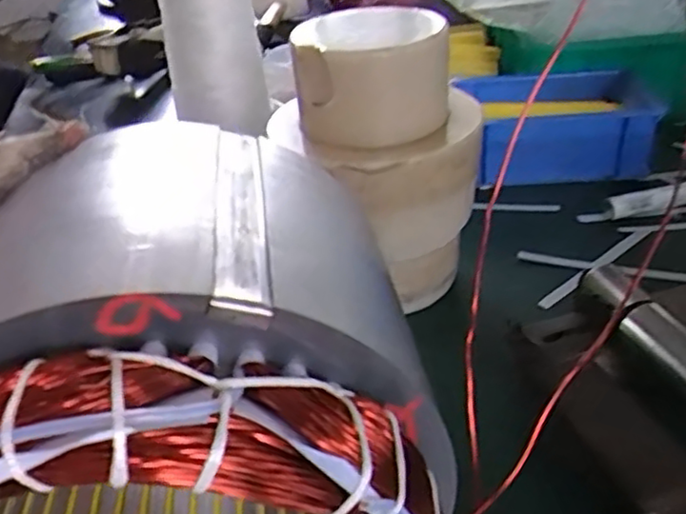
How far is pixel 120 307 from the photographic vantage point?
0.151m

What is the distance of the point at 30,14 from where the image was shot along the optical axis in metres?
2.426

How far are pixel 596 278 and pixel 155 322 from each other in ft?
0.750

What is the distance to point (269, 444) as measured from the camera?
139 millimetres

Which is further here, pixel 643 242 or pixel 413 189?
pixel 643 242

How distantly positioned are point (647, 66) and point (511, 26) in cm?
11.3

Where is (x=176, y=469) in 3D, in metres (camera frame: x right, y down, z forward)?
(-0.032, 0.041, 0.133)

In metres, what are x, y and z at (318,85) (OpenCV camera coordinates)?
(-0.012, -0.082, 0.326)

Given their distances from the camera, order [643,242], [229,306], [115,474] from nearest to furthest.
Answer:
[115,474], [229,306], [643,242]

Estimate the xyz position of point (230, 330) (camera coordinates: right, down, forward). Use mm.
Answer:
(-26, 17, 158)

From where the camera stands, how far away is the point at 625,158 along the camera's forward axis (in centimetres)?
48.8

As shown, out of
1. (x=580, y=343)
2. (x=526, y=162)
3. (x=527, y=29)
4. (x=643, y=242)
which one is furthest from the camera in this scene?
(x=527, y=29)

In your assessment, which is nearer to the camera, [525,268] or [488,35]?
[525,268]

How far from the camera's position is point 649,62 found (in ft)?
1.686

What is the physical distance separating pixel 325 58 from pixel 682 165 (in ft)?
1.009

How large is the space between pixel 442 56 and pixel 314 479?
10.16 inches

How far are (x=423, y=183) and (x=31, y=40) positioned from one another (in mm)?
2495

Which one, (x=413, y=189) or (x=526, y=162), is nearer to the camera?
(x=413, y=189)

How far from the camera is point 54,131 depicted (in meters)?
0.234

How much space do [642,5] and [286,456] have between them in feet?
1.562

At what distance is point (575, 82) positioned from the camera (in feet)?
1.717

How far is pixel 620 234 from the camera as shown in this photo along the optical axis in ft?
1.398

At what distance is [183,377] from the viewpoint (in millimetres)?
146
